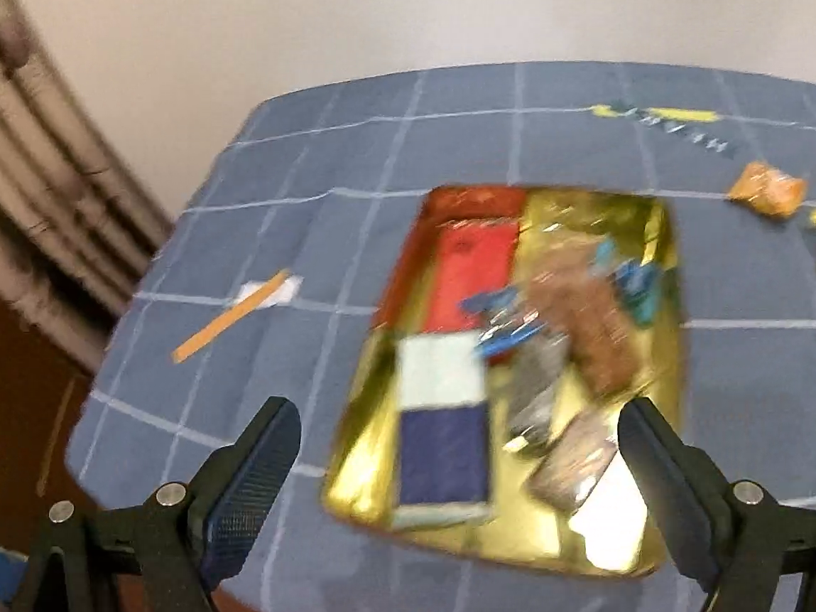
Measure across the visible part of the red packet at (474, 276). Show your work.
Real span ≈ 5.3 cm
Opposite edges: (436, 270), (508, 282)
Span in pixels = √((508 - 436)² + (282 - 270)²) = 73 px
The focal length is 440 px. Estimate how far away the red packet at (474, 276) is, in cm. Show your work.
Distance = focal length × real span / span in pixels = 440 × 5.3 / 73 = 31.9 cm
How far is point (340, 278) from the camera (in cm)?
34.9
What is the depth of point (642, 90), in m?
0.429
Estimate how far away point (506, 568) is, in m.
0.206
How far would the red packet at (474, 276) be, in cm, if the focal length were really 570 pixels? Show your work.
Distance = focal length × real span / span in pixels = 570 × 5.3 / 73 = 41.4 cm
